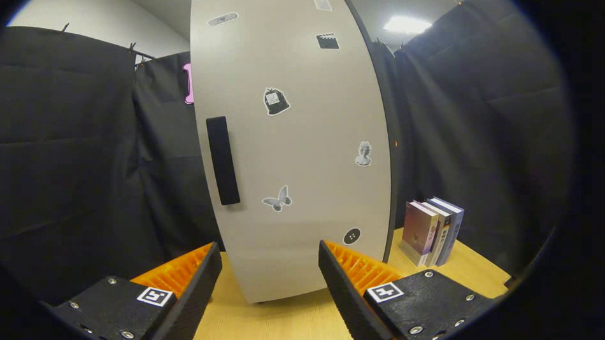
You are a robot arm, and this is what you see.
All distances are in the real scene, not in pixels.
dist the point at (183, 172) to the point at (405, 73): 63.9 inches.
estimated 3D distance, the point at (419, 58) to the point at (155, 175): 72.4 inches.
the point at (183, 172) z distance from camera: 34.9 inches.
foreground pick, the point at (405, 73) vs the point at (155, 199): The point at (155, 199).
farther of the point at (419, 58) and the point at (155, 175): The point at (419, 58).
